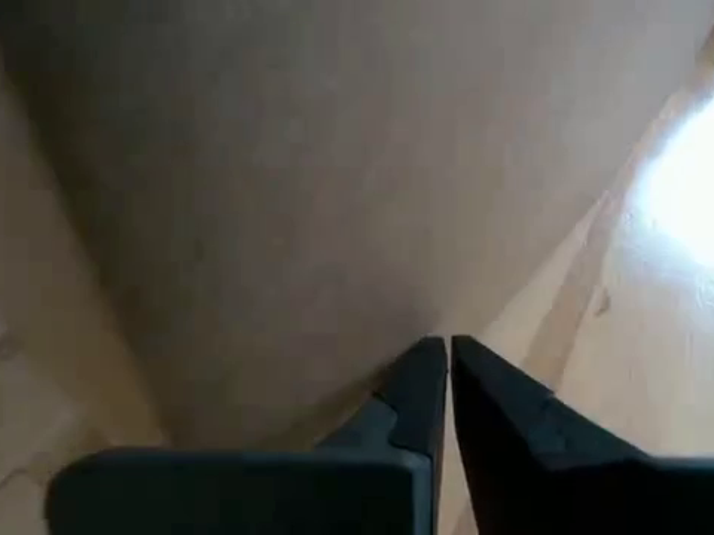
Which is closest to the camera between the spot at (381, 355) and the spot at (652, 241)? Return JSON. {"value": "spot at (381, 355)"}
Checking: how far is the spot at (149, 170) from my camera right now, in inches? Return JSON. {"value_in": 1.9}
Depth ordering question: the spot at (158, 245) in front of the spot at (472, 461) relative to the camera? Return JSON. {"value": true}
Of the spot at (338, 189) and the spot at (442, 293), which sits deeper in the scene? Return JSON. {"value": "spot at (442, 293)"}
